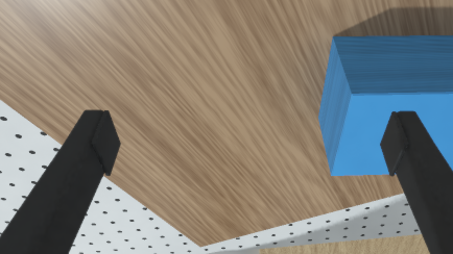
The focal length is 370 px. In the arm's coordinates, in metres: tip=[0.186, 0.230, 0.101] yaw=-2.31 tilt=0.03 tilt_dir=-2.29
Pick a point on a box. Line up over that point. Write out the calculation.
Box: pixel (433, 83)
Where the gripper would land: (247, 7)
Offset right in the picture: about 0.100 m
Offset up in the picture: about -0.020 m
Picture right, in the arm's axes = (cos(yaw), sin(yaw)) = (cos(-2.31), sin(-2.31)) = (-0.674, -0.739)
Picture up, in the arm's axes = (-sin(yaw), cos(yaw)) = (0.739, -0.674)
Move = offset right * picture right + offset up * picture up = 0.100 * (-0.674, -0.739) + (-0.020) * (0.739, -0.674) = (-0.082, -0.060) m
Goal = tip + move = (0.186, 0.230) + (-0.082, -0.060) = (0.104, 0.170) m
Length of the move = sqrt((-0.082)^2 + (-0.060)^2) = 0.102 m
Lined up before moving (within 0.02 m)? 0.102 >= 0.02, so no
